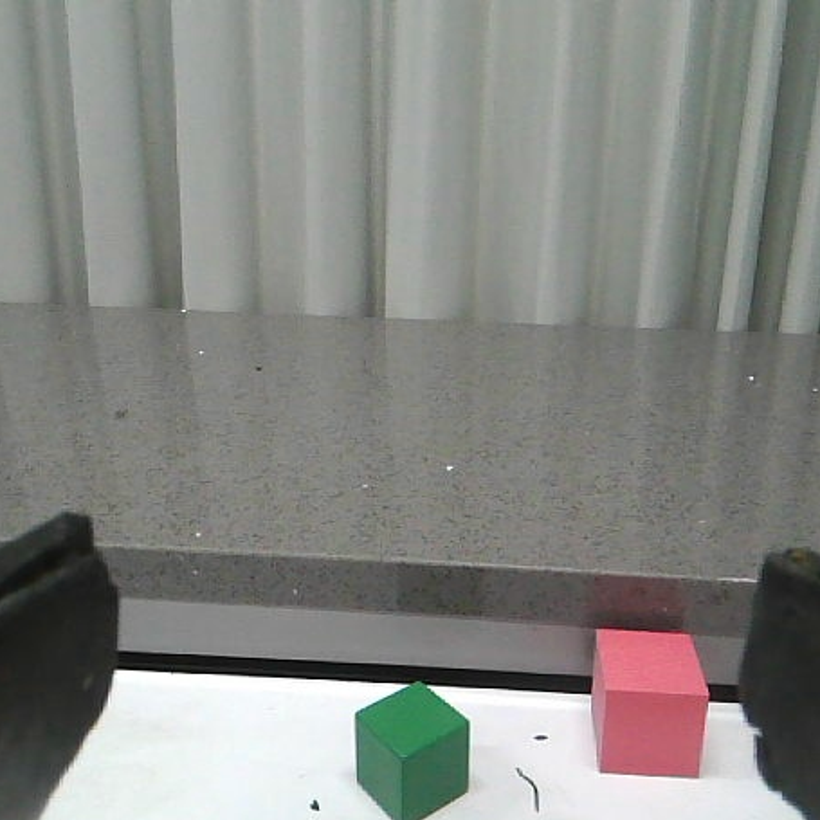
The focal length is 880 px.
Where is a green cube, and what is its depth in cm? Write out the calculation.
Pixel: (411, 739)
Edge pixels: (359, 783), (466, 719)
Apparent span = sqrt((466 - 359)**2 + (783 - 719)**2) = 125 px
True span ~ 7.4 cm
Distance from the camera = focal length * true span / apparent span = 880 * 7.4 / 125 = 52.1 cm
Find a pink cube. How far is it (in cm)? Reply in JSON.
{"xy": [649, 692], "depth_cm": 51.4}
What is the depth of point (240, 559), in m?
0.590
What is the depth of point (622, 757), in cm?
53.0
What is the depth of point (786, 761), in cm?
9.2
